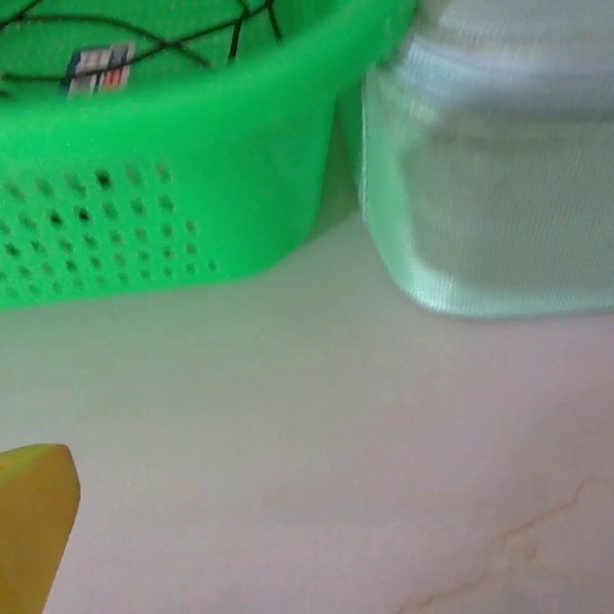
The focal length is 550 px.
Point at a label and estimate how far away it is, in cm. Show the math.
Position in the image: (96, 68)
Edges: (67, 74), (129, 66)
Apparent size = √((129 − 67)² + (74 − 66)²) = 63 px
Real size ≈ 3.3 cm
Distance from the camera = focal length × real size / apparent size = 550 × 3.3 / 63 = 28.8 cm
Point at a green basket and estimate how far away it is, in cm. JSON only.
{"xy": [40, 196], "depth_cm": 13.3}
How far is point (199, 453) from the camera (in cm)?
15.8
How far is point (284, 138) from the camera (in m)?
0.138
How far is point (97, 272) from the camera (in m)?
0.168
